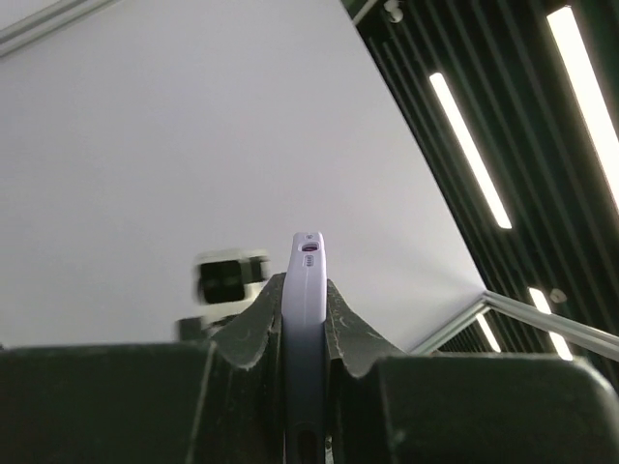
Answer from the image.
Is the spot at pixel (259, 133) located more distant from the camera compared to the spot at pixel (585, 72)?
no
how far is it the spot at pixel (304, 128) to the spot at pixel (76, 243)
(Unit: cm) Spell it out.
fifty-three centimetres
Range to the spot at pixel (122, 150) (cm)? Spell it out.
seventy-six centimetres
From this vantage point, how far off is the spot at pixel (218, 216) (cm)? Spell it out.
eighty-two centimetres
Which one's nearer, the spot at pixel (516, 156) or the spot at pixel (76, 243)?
the spot at pixel (76, 243)
